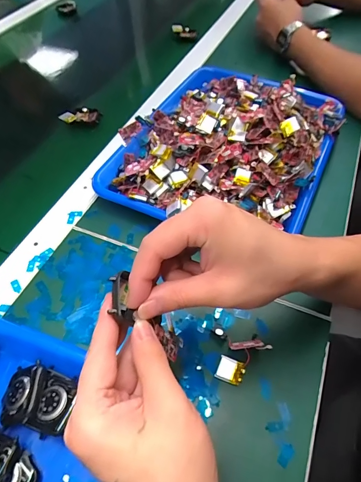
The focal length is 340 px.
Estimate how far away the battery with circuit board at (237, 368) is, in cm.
30.8
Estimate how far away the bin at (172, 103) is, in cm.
45.5
